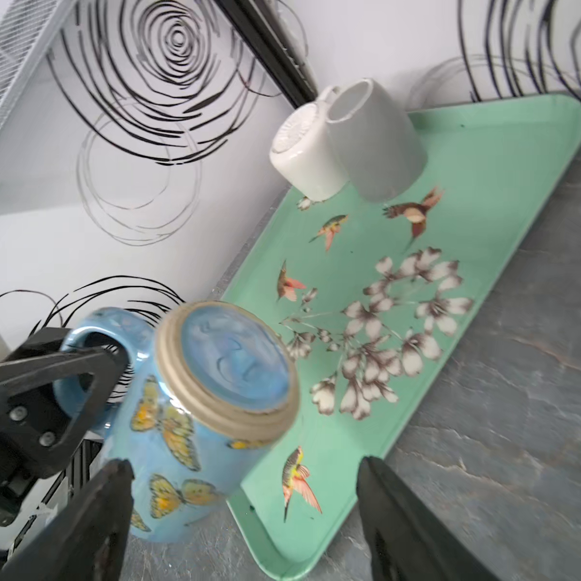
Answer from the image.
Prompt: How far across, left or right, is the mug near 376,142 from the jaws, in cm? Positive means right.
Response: 13.7

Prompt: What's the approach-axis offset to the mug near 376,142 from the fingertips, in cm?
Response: 29.1

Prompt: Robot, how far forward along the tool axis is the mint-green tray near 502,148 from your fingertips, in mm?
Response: 258

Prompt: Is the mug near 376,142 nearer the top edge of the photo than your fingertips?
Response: yes

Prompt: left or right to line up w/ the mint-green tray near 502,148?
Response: right

